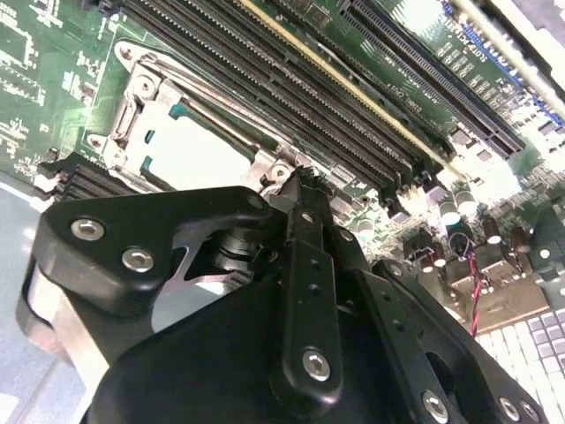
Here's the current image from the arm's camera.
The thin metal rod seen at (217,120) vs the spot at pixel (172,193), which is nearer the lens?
the spot at pixel (172,193)
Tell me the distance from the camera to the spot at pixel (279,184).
approx. 16.8cm
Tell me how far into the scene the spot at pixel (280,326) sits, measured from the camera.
approx. 7.0cm
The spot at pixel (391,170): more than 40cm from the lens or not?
nope
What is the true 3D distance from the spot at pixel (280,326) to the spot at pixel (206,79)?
approx. 11.1cm
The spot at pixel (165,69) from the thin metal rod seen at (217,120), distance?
approx. 2.9cm
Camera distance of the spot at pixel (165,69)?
approx. 14.2cm
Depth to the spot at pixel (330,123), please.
approx. 14.9cm
